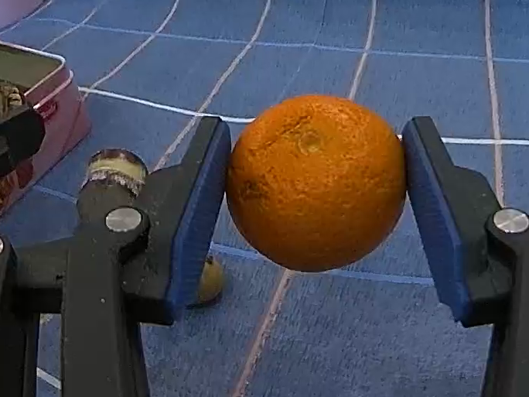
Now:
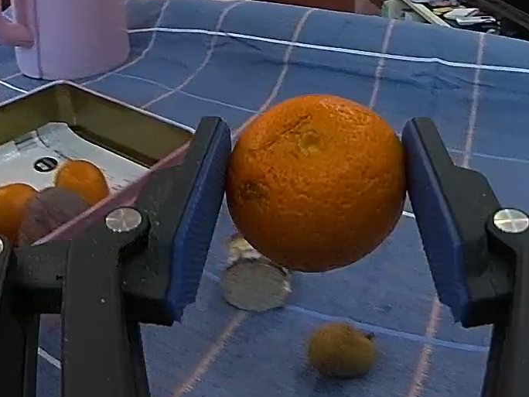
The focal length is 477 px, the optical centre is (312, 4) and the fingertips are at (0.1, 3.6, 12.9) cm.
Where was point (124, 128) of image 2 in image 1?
[27, 72]
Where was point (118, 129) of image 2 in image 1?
[23, 73]
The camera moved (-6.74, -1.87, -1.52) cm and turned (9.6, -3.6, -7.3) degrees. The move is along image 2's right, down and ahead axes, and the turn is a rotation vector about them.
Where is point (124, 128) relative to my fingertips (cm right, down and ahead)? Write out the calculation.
Match in image 1: (27, 72)
Lens distortion: too large to triangulate
Depth by eye ~ 31.3 cm
Right of the camera ~ -13.4 cm
Down from the camera ~ 8.8 cm
Offset = (right, down, depth) - fingertips = (-13.4, 8.8, 31.3) - (0.1, 3.6, 12.9) = (-13.5, 5.2, 18.4) cm
Between the fingers? no
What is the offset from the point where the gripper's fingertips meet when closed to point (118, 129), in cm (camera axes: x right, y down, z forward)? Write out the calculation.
Match in image 1: (23, 73)
Lens distortion: too large to triangulate
Depth by eye ~ 31.6 cm
Right of the camera ~ -14.0 cm
Down from the camera ~ 9.0 cm
Offset = (right, down, depth) - fingertips = (-14.0, 9.0, 31.6) - (0.1, 3.6, 12.9) = (-14.1, 5.4, 18.7) cm
Between the fingers? no
